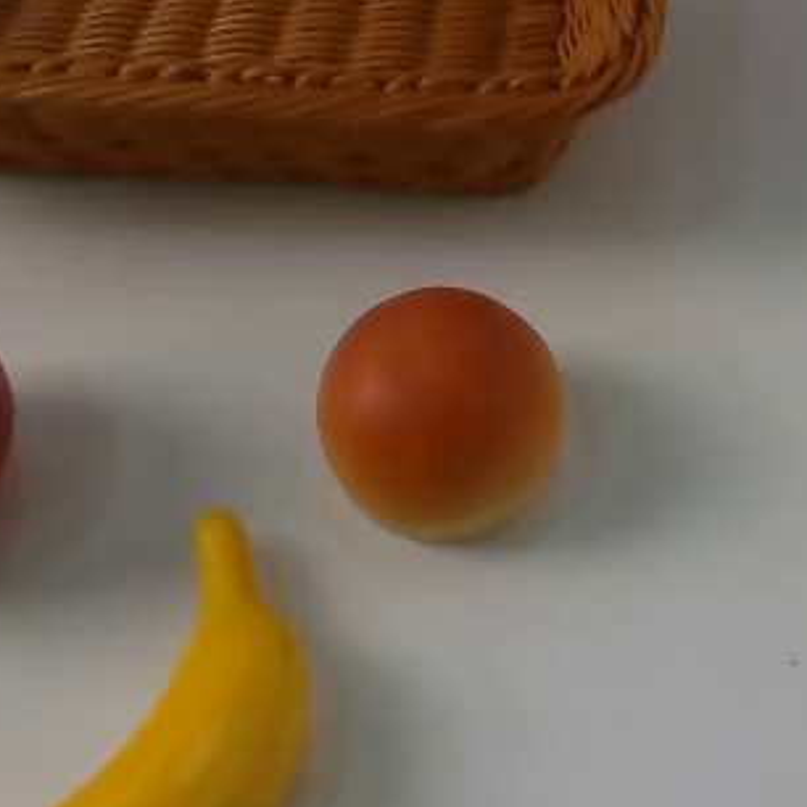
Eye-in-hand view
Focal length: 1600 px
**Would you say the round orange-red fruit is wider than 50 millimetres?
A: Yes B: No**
A

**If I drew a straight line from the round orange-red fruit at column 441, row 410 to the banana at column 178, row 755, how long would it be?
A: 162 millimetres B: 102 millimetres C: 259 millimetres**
B

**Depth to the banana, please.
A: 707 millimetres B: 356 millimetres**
B

